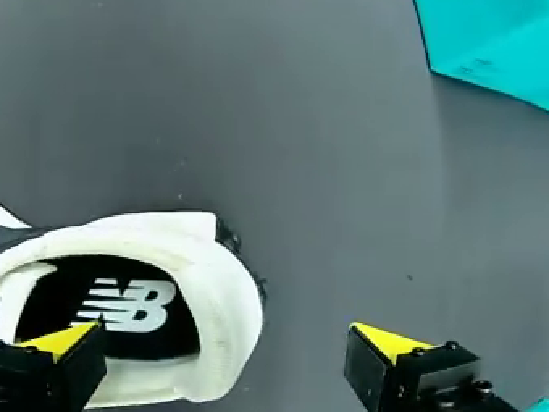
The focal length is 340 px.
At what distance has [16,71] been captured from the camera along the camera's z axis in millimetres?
176

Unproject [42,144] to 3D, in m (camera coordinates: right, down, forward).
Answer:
(-0.151, -0.041, 0.183)

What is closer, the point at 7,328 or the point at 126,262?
the point at 7,328

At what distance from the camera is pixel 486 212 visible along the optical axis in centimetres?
27.6

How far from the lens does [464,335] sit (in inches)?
10.61

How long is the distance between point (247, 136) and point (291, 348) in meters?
0.149

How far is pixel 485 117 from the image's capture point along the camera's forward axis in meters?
0.280

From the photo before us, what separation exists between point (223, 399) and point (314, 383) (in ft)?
0.224

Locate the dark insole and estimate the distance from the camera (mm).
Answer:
[120, 309], 158 mm

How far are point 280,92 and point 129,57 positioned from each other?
0.349ft

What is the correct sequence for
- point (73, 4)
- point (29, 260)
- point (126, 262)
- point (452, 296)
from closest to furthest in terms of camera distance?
point (29, 260) → point (126, 262) → point (73, 4) → point (452, 296)

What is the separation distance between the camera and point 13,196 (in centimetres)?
17.7

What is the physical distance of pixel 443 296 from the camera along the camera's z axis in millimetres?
261

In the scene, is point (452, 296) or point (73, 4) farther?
point (452, 296)

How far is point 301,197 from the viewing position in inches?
8.97

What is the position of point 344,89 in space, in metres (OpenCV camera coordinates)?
(0.054, -0.085, 0.238)

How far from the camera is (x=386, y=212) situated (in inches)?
9.66

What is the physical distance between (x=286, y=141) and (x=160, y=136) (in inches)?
3.27
